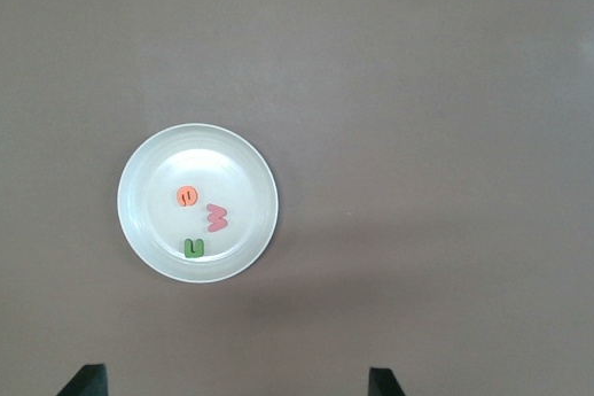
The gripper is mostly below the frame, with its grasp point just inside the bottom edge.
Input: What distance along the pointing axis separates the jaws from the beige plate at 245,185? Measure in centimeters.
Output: 41.1 centimeters.
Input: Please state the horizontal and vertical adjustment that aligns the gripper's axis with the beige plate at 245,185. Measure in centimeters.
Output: 1.7 centimeters to the left and 5.1 centimeters up.
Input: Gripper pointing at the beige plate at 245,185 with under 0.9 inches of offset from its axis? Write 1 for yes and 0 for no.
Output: 0
